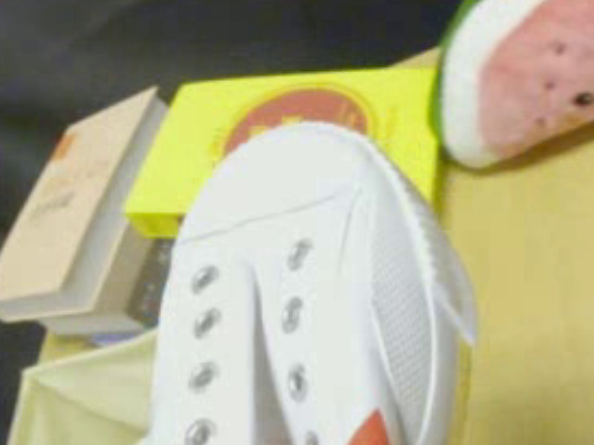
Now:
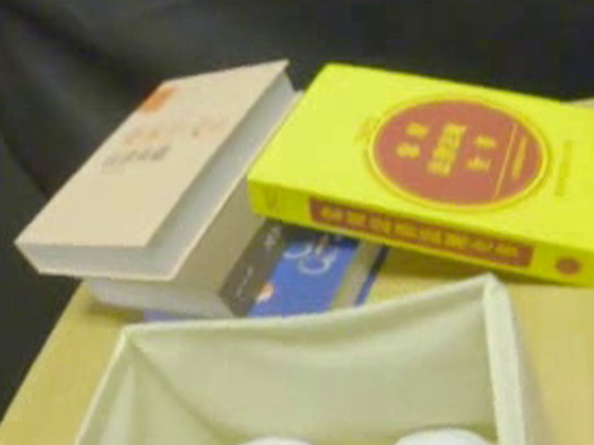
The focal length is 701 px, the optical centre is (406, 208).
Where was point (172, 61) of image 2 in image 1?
[77, 106]
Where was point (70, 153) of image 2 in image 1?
[26, 198]
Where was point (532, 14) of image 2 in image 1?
out of view
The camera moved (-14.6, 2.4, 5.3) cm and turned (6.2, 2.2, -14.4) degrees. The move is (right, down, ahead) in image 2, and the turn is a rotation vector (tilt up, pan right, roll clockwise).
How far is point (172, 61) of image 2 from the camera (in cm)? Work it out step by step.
Same point in image 1: (77, 106)
Lens distortion: too large to triangulate
Depth by eye ≈ 80.7 cm
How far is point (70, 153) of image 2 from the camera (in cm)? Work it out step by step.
Same point in image 1: (26, 198)
Lens distortion: too large to triangulate
Depth by eye ≈ 90.1 cm
